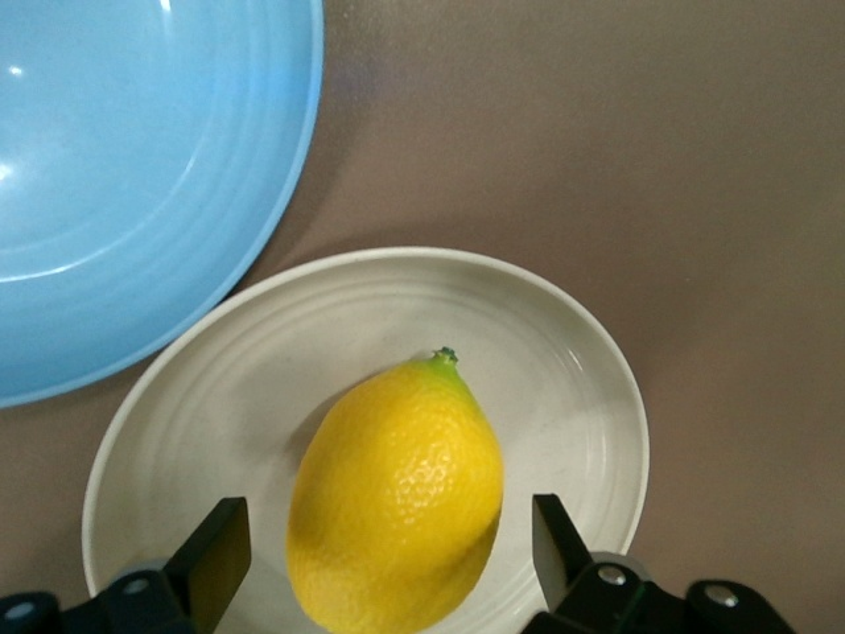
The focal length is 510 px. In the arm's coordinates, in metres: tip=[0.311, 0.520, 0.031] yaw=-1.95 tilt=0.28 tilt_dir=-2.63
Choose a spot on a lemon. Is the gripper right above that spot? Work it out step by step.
Lemon: pixel (396, 498)
Going straight down, the gripper lands at: (392, 505)
Offset right in the picture ≈ -0.002 m
Offset up in the picture ≈ 0.022 m
Picture right, in the arm's axes = (cos(yaw), sin(yaw)) = (cos(-1.95), sin(-1.95)) = (-0.370, -0.929)
Picture up, in the arm's axes = (-sin(yaw), cos(yaw)) = (0.929, -0.370)
Move = offset right · picture right + offset up · picture up = -0.002 · (-0.370, -0.929) + 0.022 · (0.929, -0.370) = (0.021, -0.006) m
Target = tip + move = (0.311, 0.520) + (0.021, -0.006) = (0.332, 0.514) m
Length of the move = √(0.021² + (-0.006)²) = 0.022 m
Lined up (within 0.02 m)? 0.022 ≥ 0.02, so no
